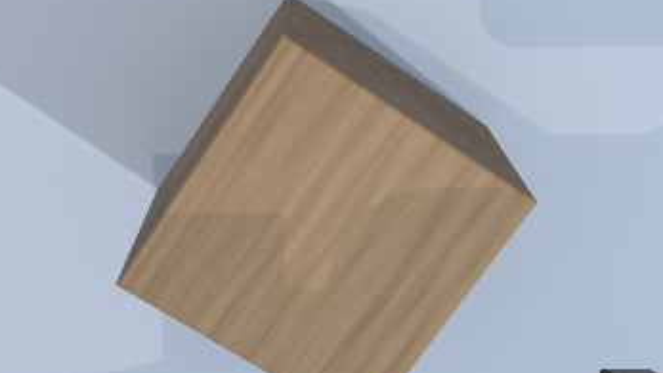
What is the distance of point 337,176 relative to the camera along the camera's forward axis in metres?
0.149

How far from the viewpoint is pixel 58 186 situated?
7.72 inches

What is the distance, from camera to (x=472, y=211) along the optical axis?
151 mm

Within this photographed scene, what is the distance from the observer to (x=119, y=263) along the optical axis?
0.201 metres

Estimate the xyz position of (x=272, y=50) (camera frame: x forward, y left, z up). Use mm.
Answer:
(143, 8, 19)

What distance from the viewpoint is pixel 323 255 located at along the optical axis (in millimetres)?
153

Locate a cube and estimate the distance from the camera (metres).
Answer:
(325,217), 0.151 metres

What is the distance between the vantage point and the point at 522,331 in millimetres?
208

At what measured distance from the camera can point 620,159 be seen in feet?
0.647

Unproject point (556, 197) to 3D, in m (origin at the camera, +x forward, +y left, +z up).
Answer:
(0.199, -0.045, -0.002)

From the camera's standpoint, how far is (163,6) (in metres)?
0.186
